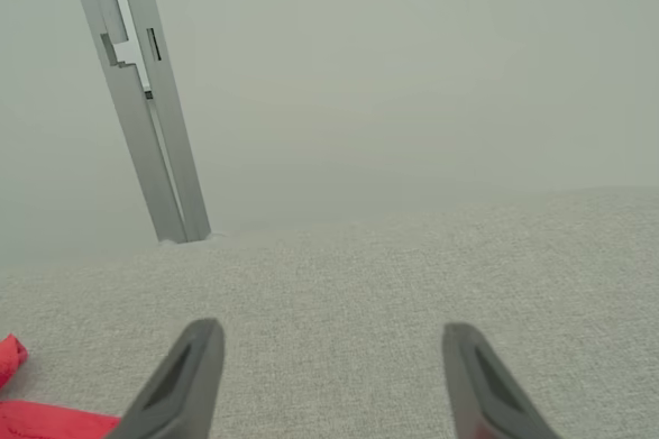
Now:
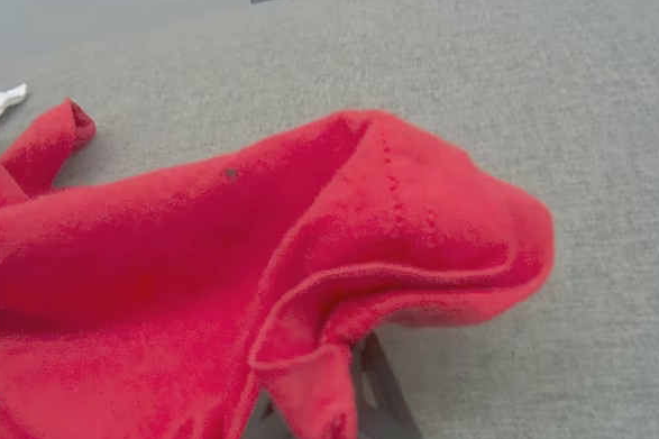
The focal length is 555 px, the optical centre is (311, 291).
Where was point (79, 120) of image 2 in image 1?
[18, 350]
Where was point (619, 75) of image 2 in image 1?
[387, 328]
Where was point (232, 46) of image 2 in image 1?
[138, 289]
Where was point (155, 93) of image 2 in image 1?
[76, 325]
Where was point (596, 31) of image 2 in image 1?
[379, 296]
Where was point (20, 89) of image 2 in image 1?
out of view
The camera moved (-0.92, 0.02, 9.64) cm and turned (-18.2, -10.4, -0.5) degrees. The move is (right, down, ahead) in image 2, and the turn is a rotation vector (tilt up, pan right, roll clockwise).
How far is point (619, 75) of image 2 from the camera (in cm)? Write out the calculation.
In image 1: (387, 328)
Lens distortion: small
Without the rotation = (387, 328) rotated by (18.2, 10.4, 0.5) degrees = (499, 147)
Parallax in x = 499 − 619 = -120 px
Pixels from centre = 499 − 311 = 188 px
Depth = (focal length × move right − pixels from centre × move ahead) ÷ parallax = (555 × (-0.92) − 188 × 9.64) ÷ (-120) = (-510.6 − 1812.32) ÷ (-120) = -2322.92 ÷ (-120) = 19.4 cm
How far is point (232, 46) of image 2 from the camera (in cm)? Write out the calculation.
In image 1: (138, 289)
Lens distortion: small
Without the rotation = (138, 289) rotated by (18.2, 10.4, 0.5) degrees = (239, 108)
Parallax in y = 108 − 46 = 62 px
Pixels from centre = 108 − 291 = -183 px
Depth = (focal length × move down − pixels from centre × move ahead) ÷ parallax = (555 × 0.02 − (-183) × 9.64) ÷ 62 = (11.1 − (-1764.12)) ÷ 62 = 1775.22 ÷ 62 = 28.6 cm
